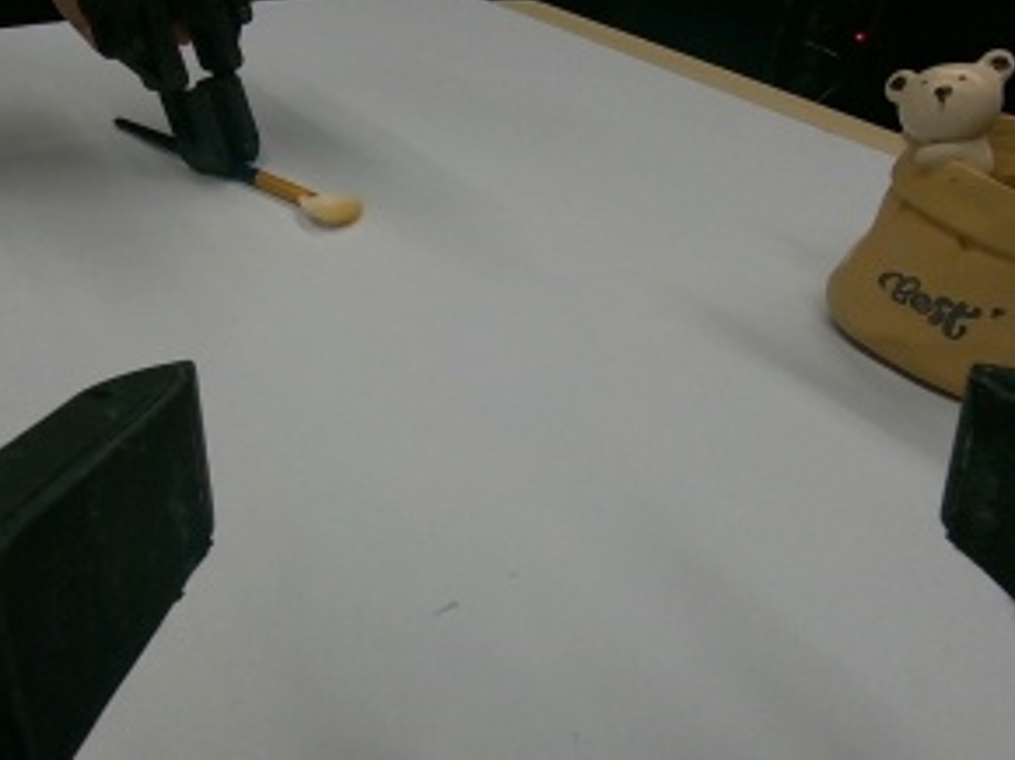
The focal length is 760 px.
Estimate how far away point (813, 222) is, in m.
0.365
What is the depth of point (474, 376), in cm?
25.6
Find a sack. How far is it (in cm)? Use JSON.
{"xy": [978, 278], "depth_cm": 23.8}
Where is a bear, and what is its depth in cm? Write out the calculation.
Location: (946, 96)
Edge pixels: (950, 64), (950, 159)
Apparent size = 159 − 64 = 95 px
Physical size ≈ 2.8 cm
Depth = focal length × physical size / apparent size = 760 × 2.8 / 95 = 22.4 cm
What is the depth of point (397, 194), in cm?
36.1
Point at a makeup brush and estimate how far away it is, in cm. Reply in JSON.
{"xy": [334, 208], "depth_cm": 32.9}
